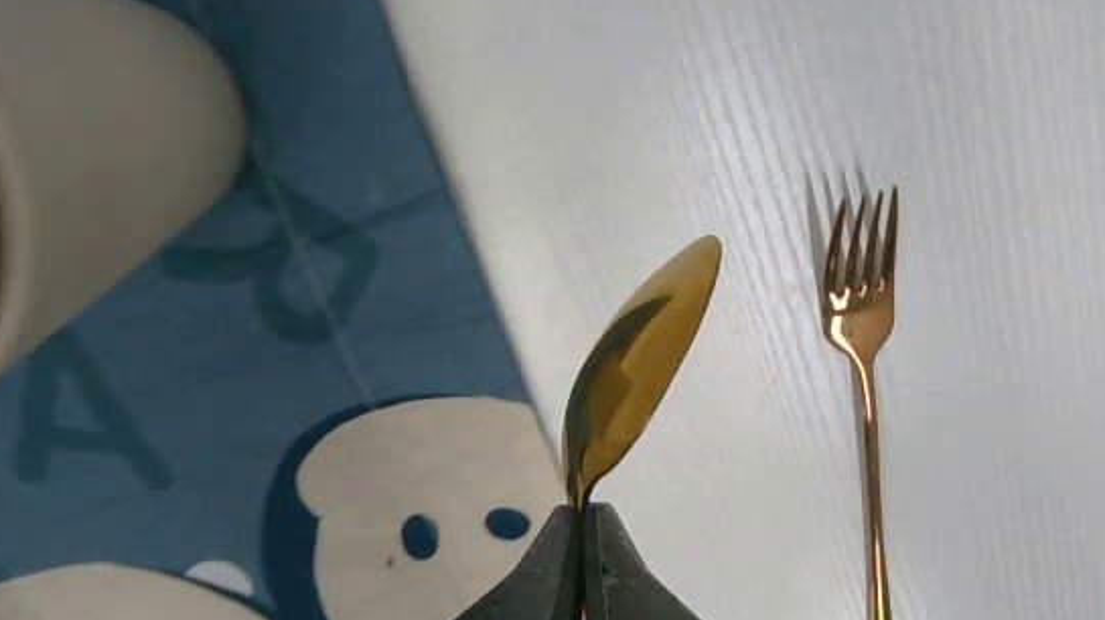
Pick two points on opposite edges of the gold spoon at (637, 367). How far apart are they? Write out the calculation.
Actual span: about 1.7 cm
Edges: (597, 344), (669, 386)
Span in the image = sqrt((669 - 597)^2 + (386 - 344)^2) = 83 px
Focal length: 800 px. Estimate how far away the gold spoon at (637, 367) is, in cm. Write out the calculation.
Depth = focal length * actual span / span in the image = 800 * 1.7 / 83 = 16.4 cm
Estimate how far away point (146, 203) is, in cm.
16.4
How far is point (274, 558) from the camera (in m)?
0.283
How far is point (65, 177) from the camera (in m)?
0.126
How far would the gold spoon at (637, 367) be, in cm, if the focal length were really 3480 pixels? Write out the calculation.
Depth = focal length * actual span / span in the image = 3480 * 1.7 / 83 = 71.3 cm
